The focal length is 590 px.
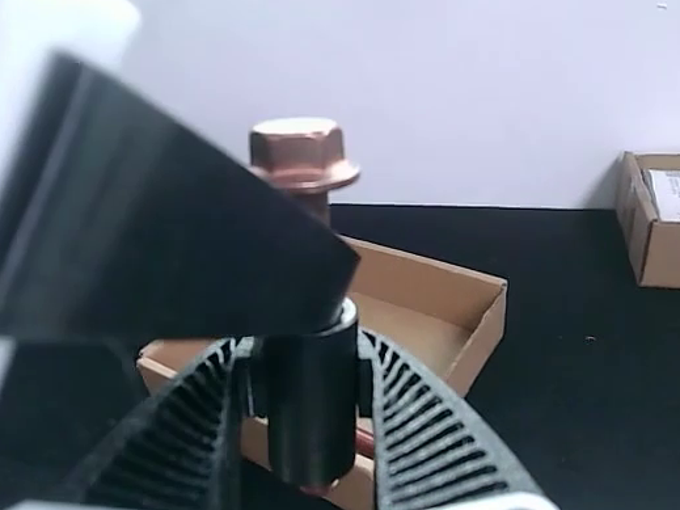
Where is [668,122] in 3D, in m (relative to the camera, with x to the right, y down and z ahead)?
(0.248, -0.100, 0.455)

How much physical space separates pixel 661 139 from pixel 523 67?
0.118 metres

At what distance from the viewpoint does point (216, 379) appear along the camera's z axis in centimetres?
10.8

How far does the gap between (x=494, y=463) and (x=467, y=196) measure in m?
0.457

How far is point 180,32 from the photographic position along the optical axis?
513mm

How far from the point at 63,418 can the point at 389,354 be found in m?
0.331

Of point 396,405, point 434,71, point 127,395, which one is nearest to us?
point 396,405

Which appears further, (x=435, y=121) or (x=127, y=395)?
(x=435, y=121)

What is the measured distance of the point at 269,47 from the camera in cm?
50.1

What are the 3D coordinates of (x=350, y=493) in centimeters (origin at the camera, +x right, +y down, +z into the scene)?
(0.5, 11.1, 28.1)

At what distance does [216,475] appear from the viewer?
0.089 meters

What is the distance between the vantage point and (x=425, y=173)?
0.529 metres

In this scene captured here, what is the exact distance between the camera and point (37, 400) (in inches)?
15.64

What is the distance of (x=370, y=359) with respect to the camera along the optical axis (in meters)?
0.119

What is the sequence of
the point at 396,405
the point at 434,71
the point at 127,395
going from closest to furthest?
the point at 396,405
the point at 127,395
the point at 434,71

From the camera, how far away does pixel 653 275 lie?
40.6 cm

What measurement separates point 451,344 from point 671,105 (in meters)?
0.252

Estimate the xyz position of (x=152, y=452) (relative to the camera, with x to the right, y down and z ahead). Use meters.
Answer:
(-0.028, 0.030, 0.090)

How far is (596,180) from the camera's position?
493 millimetres

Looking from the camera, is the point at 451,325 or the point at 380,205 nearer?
the point at 451,325

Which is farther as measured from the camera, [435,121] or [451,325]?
[435,121]

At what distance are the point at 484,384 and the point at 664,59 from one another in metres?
0.274

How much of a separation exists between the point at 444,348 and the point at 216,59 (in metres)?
0.321
